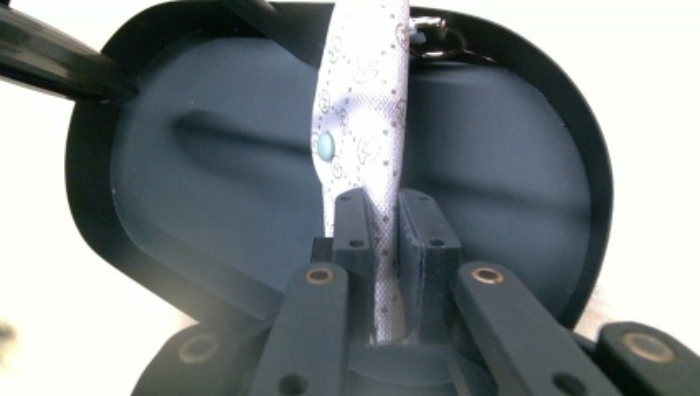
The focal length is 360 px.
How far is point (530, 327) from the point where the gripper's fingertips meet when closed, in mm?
61

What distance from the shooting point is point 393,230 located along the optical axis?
0.10 meters

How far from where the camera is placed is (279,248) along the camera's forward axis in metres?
0.18

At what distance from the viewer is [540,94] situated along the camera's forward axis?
13.9 cm

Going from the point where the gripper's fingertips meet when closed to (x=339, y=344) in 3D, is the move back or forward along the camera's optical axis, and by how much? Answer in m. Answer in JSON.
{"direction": "back", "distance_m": 0.058}

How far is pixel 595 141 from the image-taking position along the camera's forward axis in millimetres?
121

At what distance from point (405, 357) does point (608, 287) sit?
0.08 meters

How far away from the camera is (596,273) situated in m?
0.12

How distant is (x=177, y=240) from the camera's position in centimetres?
21.7

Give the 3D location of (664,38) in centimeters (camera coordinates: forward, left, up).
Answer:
(12.6, -11.1, 5.6)

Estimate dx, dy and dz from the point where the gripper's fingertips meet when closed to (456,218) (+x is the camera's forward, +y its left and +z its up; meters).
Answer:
(0.035, -0.035, -0.002)

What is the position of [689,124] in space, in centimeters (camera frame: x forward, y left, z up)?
(12.1, -11.5, 2.5)

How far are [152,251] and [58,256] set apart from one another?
0.343ft

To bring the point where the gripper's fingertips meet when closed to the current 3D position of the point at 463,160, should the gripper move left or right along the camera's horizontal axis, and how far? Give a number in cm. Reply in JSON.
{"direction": "right", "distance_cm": 3.8}

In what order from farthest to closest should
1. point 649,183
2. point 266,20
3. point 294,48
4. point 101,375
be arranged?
point 101,375 → point 294,48 → point 266,20 → point 649,183

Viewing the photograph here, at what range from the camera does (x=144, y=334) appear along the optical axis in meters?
0.22

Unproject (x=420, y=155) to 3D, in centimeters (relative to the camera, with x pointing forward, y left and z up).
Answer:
(15.6, -3.1, 1.8)

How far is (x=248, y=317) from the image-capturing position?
0.613ft

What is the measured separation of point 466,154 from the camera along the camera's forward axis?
0.485ft

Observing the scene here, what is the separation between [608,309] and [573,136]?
0.206 ft

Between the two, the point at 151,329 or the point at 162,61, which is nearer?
the point at 151,329

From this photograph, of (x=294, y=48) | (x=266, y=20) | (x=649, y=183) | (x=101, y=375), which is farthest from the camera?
(x=101, y=375)

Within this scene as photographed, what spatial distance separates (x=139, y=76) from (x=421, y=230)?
9.93 inches

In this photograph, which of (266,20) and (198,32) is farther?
(198,32)

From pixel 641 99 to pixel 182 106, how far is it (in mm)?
235

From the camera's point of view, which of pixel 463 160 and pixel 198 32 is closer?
pixel 463 160

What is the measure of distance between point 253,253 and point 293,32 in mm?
112
